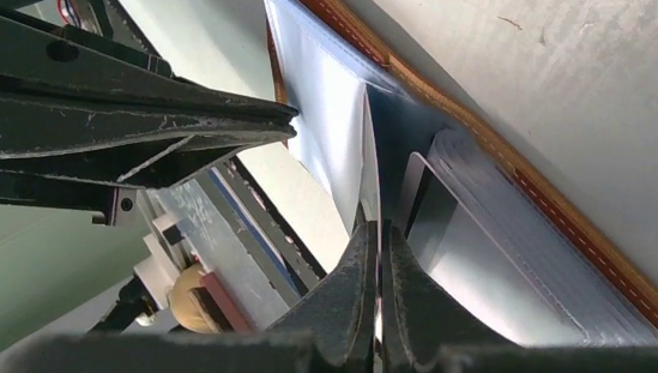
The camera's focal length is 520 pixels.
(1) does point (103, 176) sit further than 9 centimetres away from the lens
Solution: yes
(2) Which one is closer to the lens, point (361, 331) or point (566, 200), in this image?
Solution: It's point (361, 331).
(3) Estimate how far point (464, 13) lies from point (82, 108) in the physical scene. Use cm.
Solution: 13.5 centimetres or so.
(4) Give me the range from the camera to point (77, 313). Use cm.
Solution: Maybe 206.1 centimetres.
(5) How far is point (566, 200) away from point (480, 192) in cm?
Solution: Just about 2.0 centimetres.
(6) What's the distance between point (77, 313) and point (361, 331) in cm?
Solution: Close to 224.5 centimetres.
